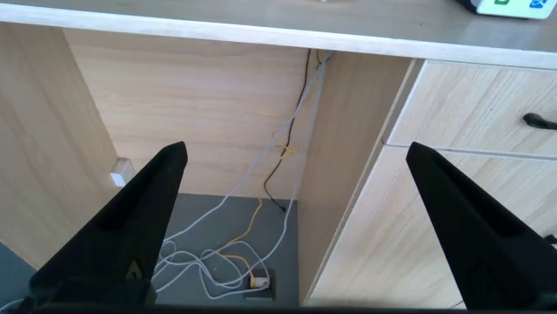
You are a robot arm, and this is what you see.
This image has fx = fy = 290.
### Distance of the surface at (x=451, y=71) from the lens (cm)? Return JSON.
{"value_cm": 32.8}

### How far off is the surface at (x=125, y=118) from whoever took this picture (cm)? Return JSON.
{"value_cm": 104.2}

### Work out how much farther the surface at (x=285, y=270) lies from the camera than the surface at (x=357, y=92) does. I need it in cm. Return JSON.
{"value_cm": 58.5}

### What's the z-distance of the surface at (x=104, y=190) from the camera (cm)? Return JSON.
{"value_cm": 109.8}

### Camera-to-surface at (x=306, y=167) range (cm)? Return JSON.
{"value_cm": 110.1}

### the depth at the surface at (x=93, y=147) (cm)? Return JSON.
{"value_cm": 100.9}

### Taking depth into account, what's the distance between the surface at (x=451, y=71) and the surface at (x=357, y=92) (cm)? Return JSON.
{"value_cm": 25.1}

